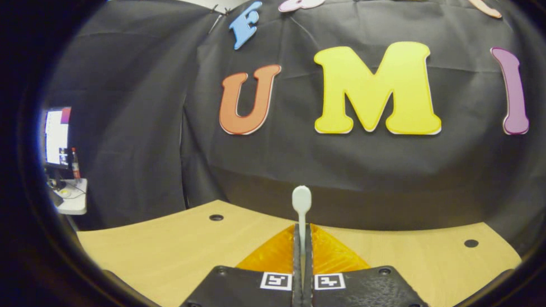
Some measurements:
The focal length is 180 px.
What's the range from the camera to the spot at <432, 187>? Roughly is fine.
339mm

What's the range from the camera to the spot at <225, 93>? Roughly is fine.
808mm

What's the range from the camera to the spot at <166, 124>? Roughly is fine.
822mm

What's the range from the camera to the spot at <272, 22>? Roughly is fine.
658mm

